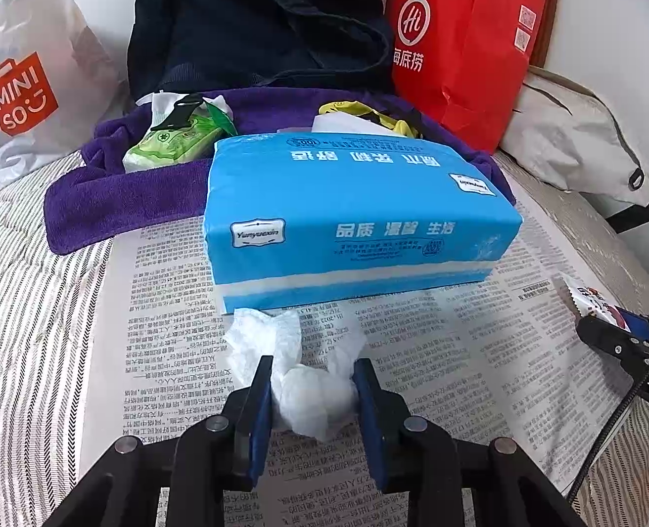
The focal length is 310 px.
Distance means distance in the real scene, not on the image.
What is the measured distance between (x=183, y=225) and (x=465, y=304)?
183mm

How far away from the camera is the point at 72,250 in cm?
16.0

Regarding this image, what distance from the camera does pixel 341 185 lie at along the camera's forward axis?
0.123m

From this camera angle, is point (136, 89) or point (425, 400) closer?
point (425, 400)

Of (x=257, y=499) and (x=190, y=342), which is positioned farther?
(x=190, y=342)

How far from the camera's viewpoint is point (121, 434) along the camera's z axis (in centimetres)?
8.8

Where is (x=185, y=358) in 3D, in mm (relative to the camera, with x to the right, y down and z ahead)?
(-62, 42, 121)

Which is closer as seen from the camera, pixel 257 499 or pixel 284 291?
pixel 257 499

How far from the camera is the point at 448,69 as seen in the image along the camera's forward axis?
0.288 metres

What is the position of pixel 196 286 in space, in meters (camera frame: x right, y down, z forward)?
(-0.068, 0.011, 0.151)

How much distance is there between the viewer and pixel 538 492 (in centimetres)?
4.2

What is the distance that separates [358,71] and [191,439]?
374 mm

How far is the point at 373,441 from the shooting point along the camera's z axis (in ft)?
0.244

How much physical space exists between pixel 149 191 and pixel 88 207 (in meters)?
0.047

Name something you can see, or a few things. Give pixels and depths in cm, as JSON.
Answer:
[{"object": "crumpled white tissue", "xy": [304, 391], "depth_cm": 9.7}, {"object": "newspaper", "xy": [418, 366], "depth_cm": 13.0}, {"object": "purple towel", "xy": [121, 193], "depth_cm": 16.1}, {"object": "green wipes packet", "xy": [176, 139], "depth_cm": 19.0}, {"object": "blue tissue pack", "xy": [354, 213], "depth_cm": 11.5}]

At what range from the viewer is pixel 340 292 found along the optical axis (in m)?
0.148

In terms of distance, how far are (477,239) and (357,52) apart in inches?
13.25

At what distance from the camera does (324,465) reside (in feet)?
0.310
